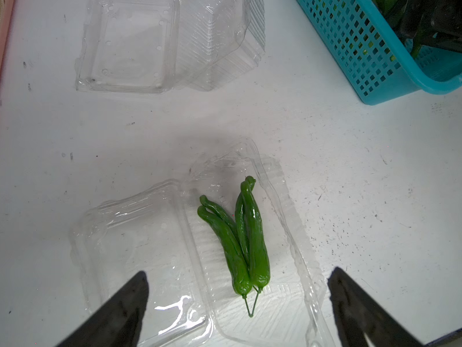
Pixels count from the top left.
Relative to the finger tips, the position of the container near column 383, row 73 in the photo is higher.
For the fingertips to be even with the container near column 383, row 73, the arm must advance 8.3 inches.
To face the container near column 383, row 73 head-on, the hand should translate 7.5 inches to the right and 3.1 inches up.
